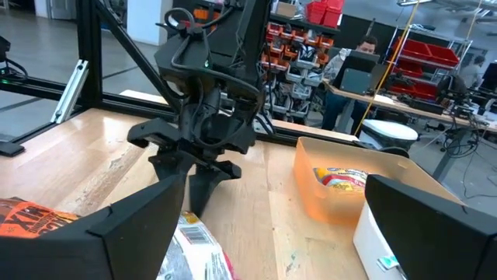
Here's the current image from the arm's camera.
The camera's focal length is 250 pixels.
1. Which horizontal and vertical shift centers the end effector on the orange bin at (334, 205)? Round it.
In its own frame, the gripper should go toward the orange bin at (334, 205) by 12 cm right and 17 cm down.
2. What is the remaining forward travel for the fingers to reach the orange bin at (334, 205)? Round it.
The along-axis distance from the fingertips to the orange bin at (334, 205) works out to 23 cm.
